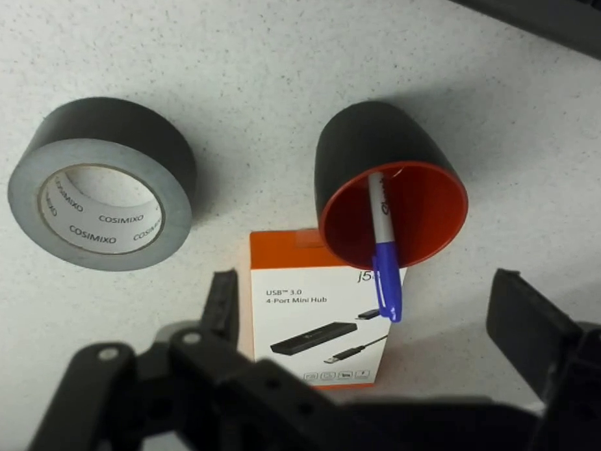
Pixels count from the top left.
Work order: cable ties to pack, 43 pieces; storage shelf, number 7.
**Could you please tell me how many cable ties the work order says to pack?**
43 pieces

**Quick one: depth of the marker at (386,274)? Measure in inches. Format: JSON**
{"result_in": 12.0}

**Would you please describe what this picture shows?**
A roll of grey tape, a dark cup with a red inside holding a blue-capped marker, and a USB hub box sit on a pale speckled surface, with black gripper parts at the edge.

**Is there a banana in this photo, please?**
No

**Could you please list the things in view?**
Roll of tape, cup, marker, USB hub box, gripper

